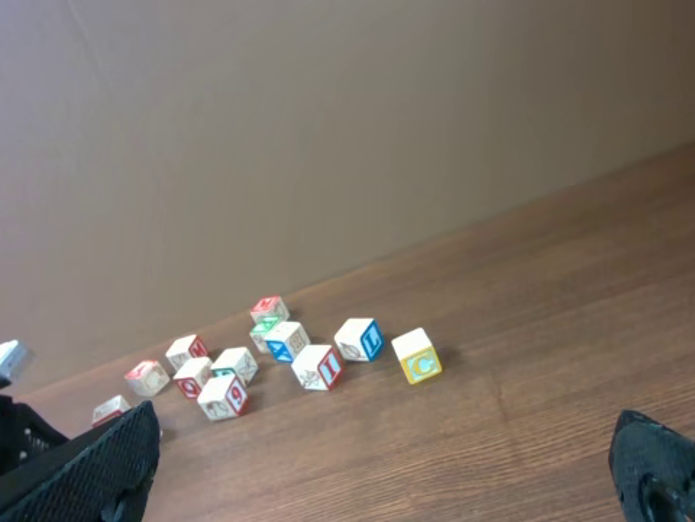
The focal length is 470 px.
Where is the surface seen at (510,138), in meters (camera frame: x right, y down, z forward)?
(0.206, -0.154, 0.577)

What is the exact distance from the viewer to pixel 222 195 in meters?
0.61

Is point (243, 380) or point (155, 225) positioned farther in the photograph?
point (155, 225)

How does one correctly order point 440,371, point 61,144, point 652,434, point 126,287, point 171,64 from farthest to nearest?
point 126,287
point 61,144
point 171,64
point 440,371
point 652,434

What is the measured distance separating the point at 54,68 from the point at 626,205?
65.8 cm

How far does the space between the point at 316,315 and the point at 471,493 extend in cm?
31.9

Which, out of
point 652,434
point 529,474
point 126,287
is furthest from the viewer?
point 126,287

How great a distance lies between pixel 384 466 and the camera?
1.074 feet

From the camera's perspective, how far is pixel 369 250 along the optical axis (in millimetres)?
639

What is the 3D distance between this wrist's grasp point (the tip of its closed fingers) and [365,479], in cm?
25.7

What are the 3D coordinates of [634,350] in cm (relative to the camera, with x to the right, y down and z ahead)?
(20.8, 6.4, 32.2)

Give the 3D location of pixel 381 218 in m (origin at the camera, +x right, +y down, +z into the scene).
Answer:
(0.046, -0.056, 0.620)

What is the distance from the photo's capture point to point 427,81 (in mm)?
552

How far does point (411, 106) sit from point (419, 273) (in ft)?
0.66

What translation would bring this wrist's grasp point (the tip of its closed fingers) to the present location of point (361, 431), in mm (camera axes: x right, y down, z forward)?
(4, 98, 271)

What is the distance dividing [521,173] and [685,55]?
0.777 ft

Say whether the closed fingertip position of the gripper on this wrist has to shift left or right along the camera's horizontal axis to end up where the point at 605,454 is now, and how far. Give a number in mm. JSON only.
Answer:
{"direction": "right", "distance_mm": 145}

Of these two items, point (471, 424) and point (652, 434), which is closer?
point (652, 434)

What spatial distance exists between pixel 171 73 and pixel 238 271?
255 millimetres

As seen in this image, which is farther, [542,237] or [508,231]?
[508,231]

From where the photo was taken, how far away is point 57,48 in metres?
0.54

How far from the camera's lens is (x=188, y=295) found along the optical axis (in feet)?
2.18

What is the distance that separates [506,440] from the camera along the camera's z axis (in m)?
0.30

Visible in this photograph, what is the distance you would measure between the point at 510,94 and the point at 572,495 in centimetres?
45.7

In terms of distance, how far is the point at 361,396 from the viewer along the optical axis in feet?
1.32

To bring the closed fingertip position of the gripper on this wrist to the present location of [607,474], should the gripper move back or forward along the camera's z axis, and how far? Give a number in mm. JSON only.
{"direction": "forward", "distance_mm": 159}

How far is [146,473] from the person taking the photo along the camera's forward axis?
9.5cm
